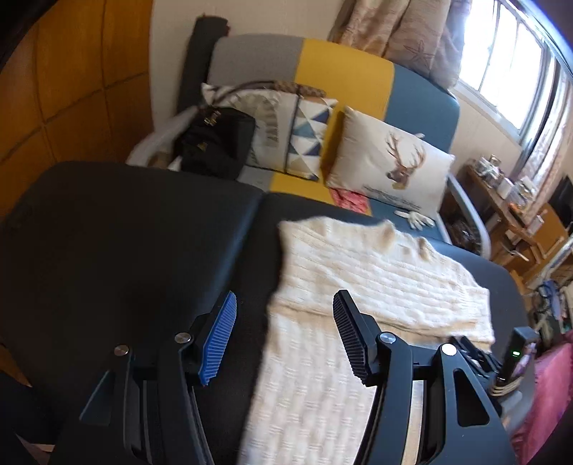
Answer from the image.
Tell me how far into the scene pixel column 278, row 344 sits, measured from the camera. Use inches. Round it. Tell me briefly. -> 9 in, roughly.
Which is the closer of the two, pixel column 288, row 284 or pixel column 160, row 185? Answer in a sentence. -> Pixel column 288, row 284 is nearer.
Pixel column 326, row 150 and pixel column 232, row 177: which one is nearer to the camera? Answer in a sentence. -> It looks like pixel column 232, row 177 is nearer.
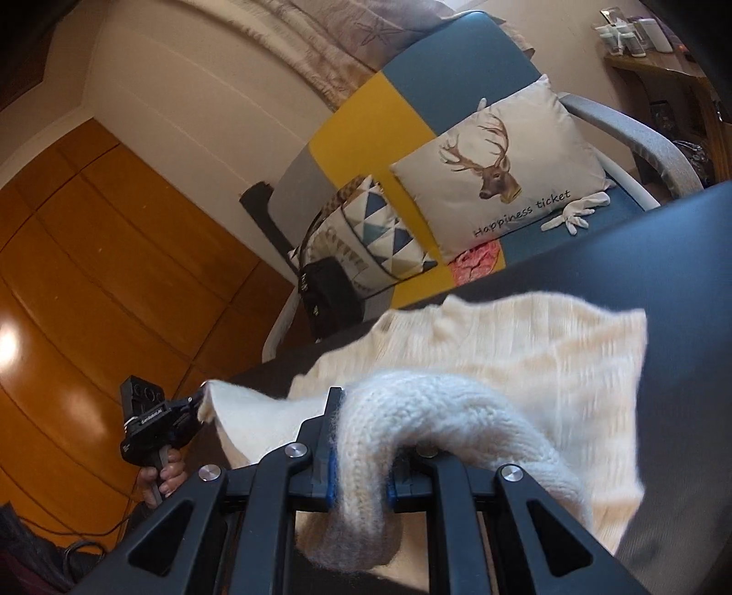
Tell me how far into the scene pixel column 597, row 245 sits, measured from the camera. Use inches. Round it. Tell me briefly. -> 8 in, roughly.
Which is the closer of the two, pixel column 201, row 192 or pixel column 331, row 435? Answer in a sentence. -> Pixel column 331, row 435 is nearer.
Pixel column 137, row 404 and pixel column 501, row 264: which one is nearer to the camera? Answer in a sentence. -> It looks like pixel column 137, row 404 is nearer.
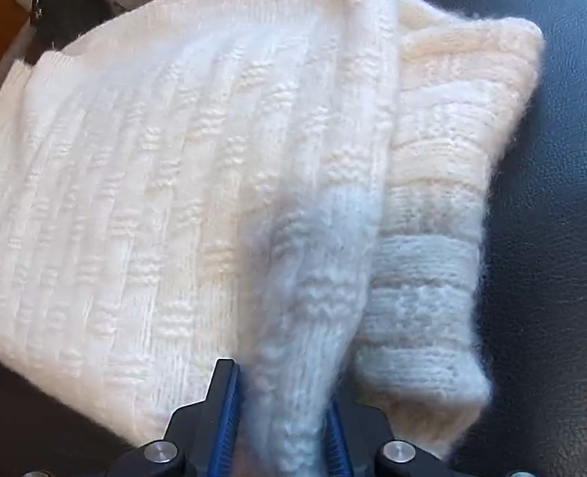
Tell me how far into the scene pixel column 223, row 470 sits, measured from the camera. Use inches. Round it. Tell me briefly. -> 3 in, roughly.
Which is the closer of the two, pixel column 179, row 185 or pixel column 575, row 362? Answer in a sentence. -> Pixel column 575, row 362 is nearer.
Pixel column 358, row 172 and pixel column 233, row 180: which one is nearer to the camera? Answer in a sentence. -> It looks like pixel column 358, row 172 is nearer.
